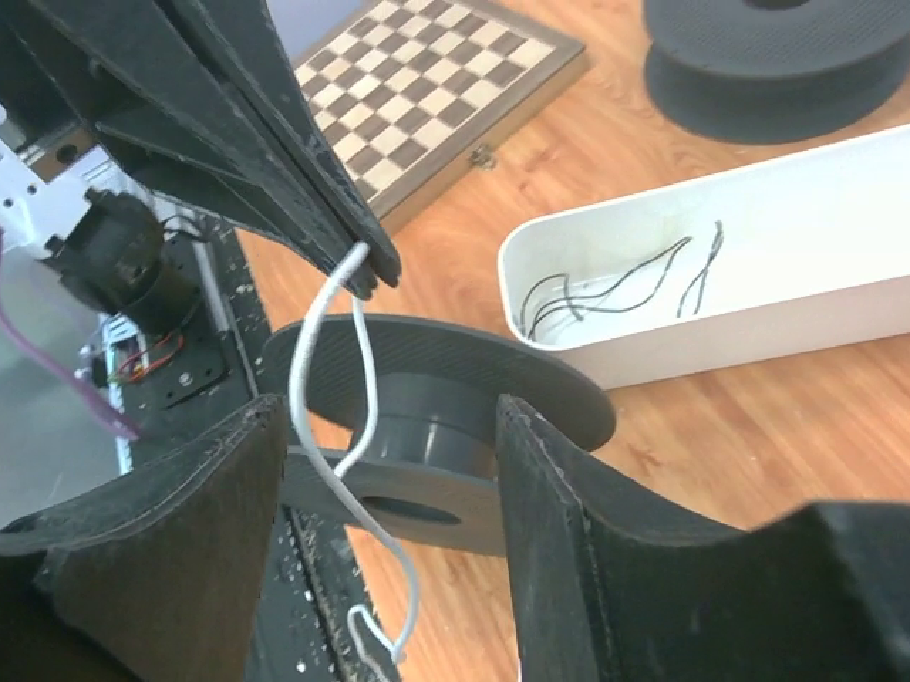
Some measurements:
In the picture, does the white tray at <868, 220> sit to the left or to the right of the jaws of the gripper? right
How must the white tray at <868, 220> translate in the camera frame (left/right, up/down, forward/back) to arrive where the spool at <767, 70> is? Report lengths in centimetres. 6 cm to the left, 11 cm up, 1 cm forward
